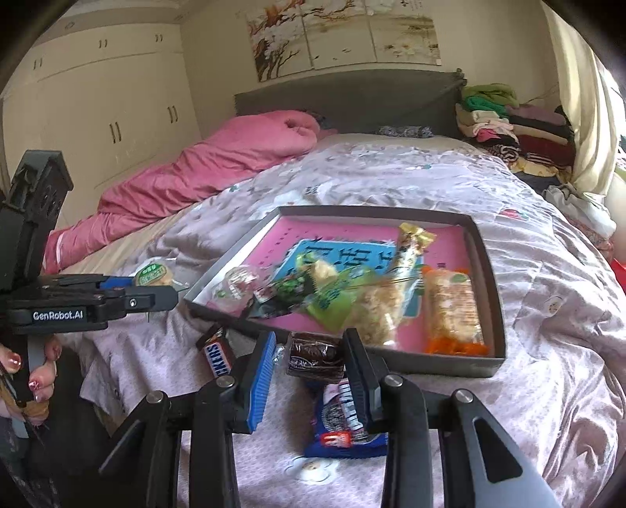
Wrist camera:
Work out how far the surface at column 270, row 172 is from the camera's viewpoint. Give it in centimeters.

The depth is 77.4 cm.

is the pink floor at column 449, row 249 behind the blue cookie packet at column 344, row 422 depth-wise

yes

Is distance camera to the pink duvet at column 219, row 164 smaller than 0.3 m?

no

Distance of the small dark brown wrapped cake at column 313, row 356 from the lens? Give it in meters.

Roughly 0.109 m.

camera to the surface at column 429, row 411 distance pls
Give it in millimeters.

About 64 mm from the camera.

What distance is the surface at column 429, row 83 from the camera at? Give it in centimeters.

Roughly 129.7 cm.

